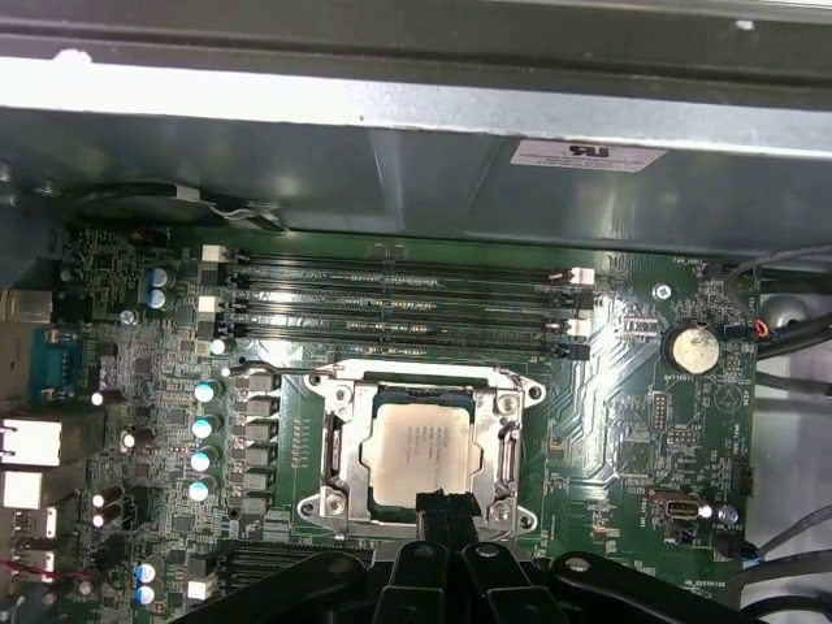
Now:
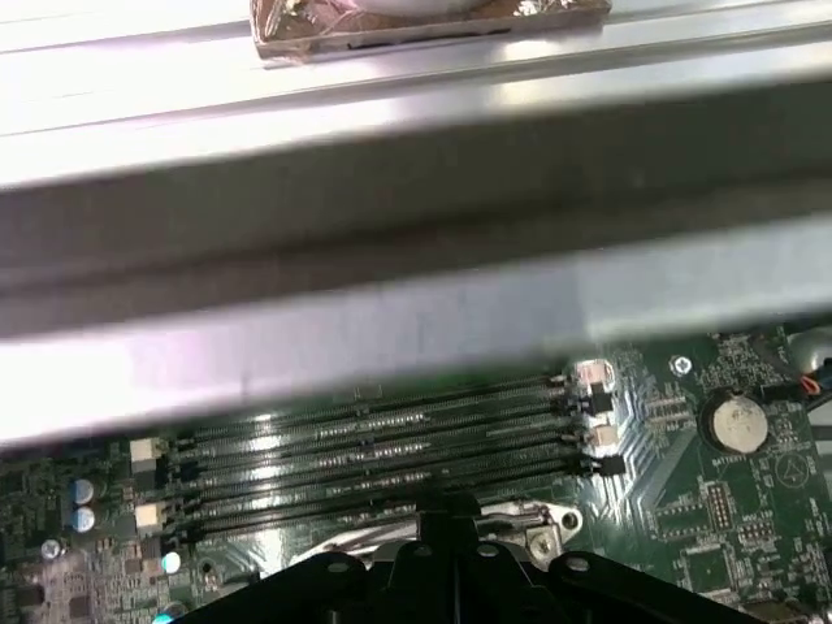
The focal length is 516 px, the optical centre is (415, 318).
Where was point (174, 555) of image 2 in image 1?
[220, 342]
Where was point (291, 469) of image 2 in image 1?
[322, 300]
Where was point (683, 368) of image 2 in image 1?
[663, 295]
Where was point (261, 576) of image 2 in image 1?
[283, 376]
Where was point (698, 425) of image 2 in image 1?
[662, 344]
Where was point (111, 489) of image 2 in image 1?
[178, 283]
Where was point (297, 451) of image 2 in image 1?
[329, 286]
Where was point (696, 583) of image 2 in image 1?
[621, 464]
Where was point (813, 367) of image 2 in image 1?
[778, 324]
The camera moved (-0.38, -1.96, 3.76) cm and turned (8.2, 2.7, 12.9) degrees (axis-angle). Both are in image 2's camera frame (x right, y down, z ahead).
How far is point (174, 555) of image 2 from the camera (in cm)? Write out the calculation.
In image 1: (220, 342)
Lens distortion: small
Without the rotation = (220, 342) rotated by (-8.2, -2.7, -12.9) degrees = (206, 466)
Shift in y = 466 − 555 = -89 px
Pixels from centre = 466 − 318 = 148 px
Depth = (focal length × move down − pixels from centre × move ahead) / shift = (516 × (-1.96) − 148 × 3.76) / (-89) = (-1011.36 − 556.48) / (-89) = -1567.84 / (-89) = 17.6 cm
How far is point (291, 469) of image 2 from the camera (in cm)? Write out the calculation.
In image 1: (322, 300)
Lens distortion: small
Without the rotation = (322, 300) rotated by (-8.2, -2.7, -12.9) degrees = (303, 398)
Shift in y = 398 − 469 = -71 px
Pixels from centre = 398 − 318 = 80 px
Depth = (focal length × move down − pixels from centre × move ahead) / shift = (516 × (-1.96) − 80 × 3.76) / (-71) = (-1011.36 − 300.8) / (-71) = -1312.16 / (-71) = 18.5 cm
